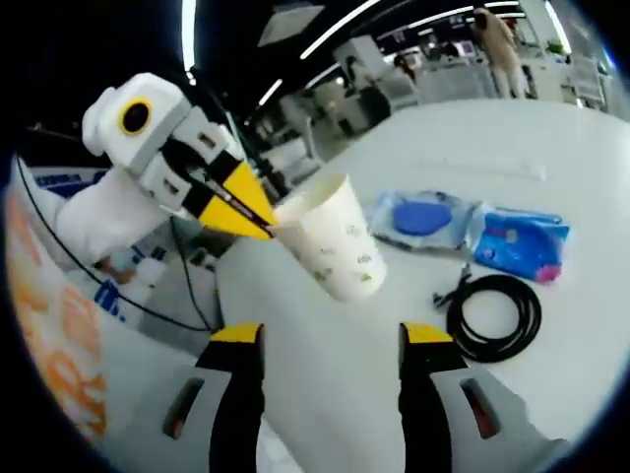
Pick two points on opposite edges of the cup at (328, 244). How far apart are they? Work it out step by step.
Real size ≈ 4.8 cm
Endpoints: (296, 258), (367, 228)
Apparent size = √((367 - 296)² + (258 - 228)²) = 77 px
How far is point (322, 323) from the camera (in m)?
0.273
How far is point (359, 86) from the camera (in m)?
2.879
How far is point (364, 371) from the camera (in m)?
0.192
